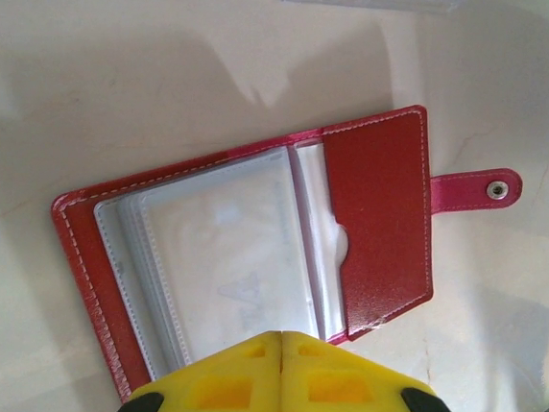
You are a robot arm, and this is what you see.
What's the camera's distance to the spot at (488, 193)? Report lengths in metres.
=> About 0.189 m.
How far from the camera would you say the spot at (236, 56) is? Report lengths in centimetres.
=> Roughly 13.4 cm.
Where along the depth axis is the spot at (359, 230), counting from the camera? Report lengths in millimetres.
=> Roughly 171 mm.
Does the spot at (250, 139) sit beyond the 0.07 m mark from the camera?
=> yes
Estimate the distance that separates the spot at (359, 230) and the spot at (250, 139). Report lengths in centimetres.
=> Around 6.6 cm, point to point.
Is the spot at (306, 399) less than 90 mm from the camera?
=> yes
